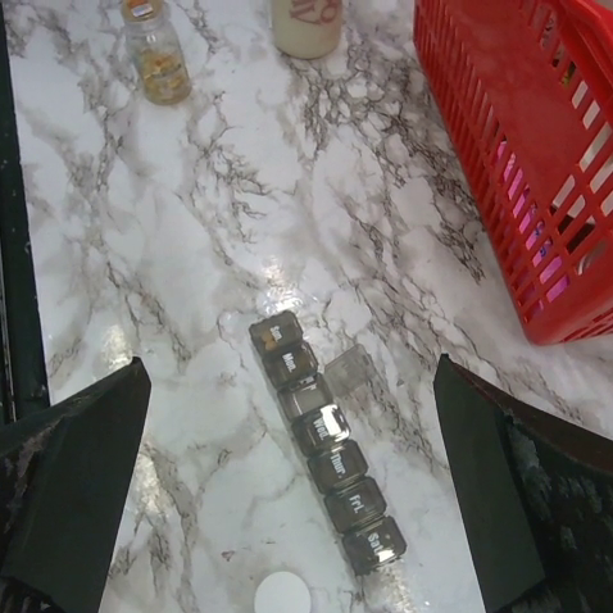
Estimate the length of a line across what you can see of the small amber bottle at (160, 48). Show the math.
True size ≈ 4.8 cm
Opposite edges: (133, 57), (179, 42)
Apparent size = √((179 - 133)² + (57 - 42)²) = 48 px
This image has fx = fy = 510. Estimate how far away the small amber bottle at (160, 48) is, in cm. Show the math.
Depth = focal length × true size / apparent size = 510 × 4.8 / 48 = 51.0 cm
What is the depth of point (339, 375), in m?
0.40
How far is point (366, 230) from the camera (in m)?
0.47
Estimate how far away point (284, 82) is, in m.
0.55
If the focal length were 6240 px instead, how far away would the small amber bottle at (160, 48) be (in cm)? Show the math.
Depth = focal length × true size / apparent size = 6240 × 4.8 / 48 = 624.0 cm
